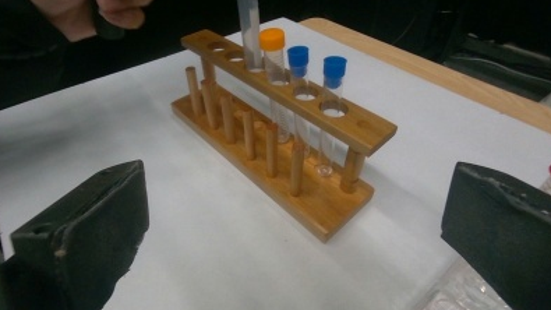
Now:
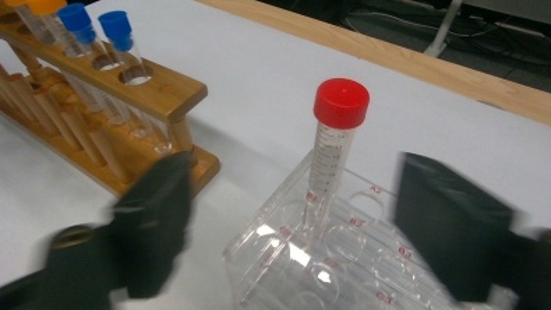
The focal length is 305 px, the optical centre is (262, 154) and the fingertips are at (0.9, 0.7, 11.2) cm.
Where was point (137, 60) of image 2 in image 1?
[336, 97]
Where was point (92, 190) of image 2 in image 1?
[258, 196]
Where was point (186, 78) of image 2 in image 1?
[379, 118]
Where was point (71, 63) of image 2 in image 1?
[276, 90]
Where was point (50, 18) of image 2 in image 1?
[269, 53]
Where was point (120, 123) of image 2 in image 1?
[283, 142]
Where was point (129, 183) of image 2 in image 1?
[297, 196]
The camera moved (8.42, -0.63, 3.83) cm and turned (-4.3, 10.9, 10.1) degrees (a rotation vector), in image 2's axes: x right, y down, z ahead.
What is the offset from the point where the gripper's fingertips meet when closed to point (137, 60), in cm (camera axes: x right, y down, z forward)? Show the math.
In image 1: (336, 97)
Lens distortion: small
With the camera's turn undone = (336, 97) rotated by (4.3, -10.9, -10.1) degrees = (265, 68)
Shift in x = 265 - 137 = 128 px
Pixels from centre = 265 - 262 = 3 px
Depth = (focal length · move right - pixels from centre · move ahead) / shift = (305 · 8.42 - 3 · 3.83) / 128 = (2568.1 - 11.49) / 128 = 2556.61 / 128 = 20.0 cm
Right of the camera = (x - centre x) · depth / focal length = (137 - 262) · 20.0 / 305 = -8.2 cm
Down from the camera = (y - centre y) · depth / focal length = (60 - 154) · 20.0 / 305 = -6.2 cm
Offset = (right, down, depth) - fingertips = (-8.2, -6.2, 20.0) - (0.9, 0.7, 11.2) = (-9.1, -6.9, 8.8) cm
Between the fingers? no
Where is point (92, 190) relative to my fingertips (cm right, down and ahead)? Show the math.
In image 1: (258, 196)
Lens distortion: small
With the camera's turn undone = (258, 196) rotated by (4.3, -10.9, -10.1) degrees = (205, 179)
Shift in x = 205 - 92 = 113 px
Pixels from centre = 205 - 262 = -57 px
Depth = (focal length · move right - pixels from centre · move ahead) / shift = (305 · 8.42 - (-57) · 3.83) / 113 = (2568.1 - (-218.31)) / 113 = 2786.41 / 113 = 24.7 cm
Right of the camera ≈ -13.9 cm
Down from the camera ≈ 3.0 cm
Offset = (right, down, depth) - fingertips = (-13.9, 3.0, 24.7) - (0.9, 0.7, 11.2) = (-14.8, 2.3, 13.5) cm
Between the fingers? no
